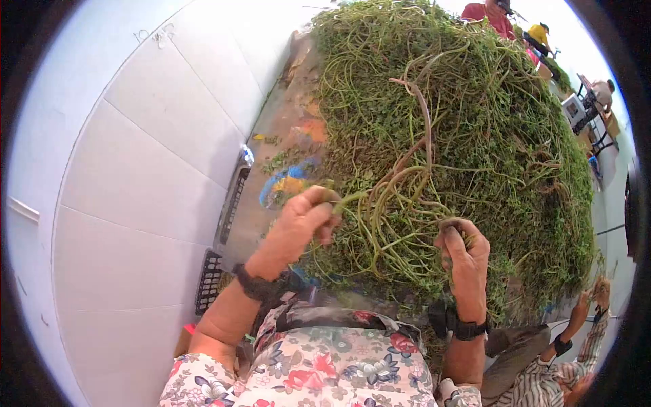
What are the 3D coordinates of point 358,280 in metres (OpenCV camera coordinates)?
(0.069, 0.141, 0.400)

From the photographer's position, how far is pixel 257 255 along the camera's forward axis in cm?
25.2

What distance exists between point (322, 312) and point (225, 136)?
1255 millimetres

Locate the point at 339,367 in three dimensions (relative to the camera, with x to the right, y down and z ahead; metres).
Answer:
(0.018, 0.194, 0.202)

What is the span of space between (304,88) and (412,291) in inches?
23.97

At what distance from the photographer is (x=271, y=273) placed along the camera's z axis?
0.26m

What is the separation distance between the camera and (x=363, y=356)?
0.22 metres

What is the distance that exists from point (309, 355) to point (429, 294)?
0.29 metres

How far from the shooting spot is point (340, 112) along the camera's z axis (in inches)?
19.19

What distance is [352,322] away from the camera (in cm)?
30.4

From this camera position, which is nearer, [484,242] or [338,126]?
[484,242]

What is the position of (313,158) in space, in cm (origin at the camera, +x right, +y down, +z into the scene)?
(-2.7, -12.3, 48.6)

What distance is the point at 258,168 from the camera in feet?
1.62

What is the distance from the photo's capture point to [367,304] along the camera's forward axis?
39.2 cm

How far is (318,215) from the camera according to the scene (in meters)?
0.27

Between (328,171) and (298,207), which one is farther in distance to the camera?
(328,171)

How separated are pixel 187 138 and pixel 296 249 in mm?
1099

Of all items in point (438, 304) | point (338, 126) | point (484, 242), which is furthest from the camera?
point (338, 126)

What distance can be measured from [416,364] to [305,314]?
21.3cm

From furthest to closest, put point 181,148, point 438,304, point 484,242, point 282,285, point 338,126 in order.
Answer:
point 181,148
point 338,126
point 438,304
point 282,285
point 484,242

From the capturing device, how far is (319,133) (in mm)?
498

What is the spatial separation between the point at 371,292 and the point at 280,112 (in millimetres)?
524
